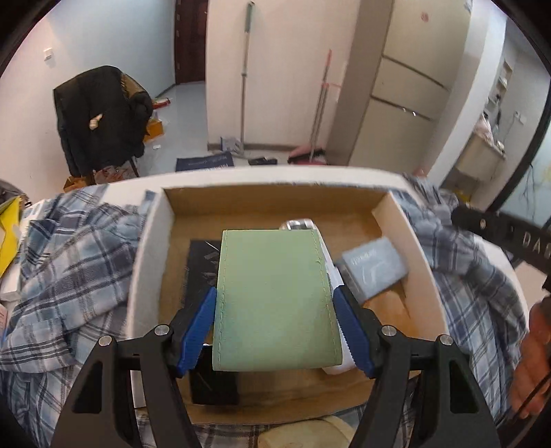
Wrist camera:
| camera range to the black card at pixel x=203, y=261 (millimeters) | 161 |
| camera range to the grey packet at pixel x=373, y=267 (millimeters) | 175 |
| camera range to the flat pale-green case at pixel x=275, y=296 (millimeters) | 119 |
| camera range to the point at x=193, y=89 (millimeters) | 2739 |
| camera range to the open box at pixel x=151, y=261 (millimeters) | 145 |
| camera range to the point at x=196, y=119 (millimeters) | 1950 |
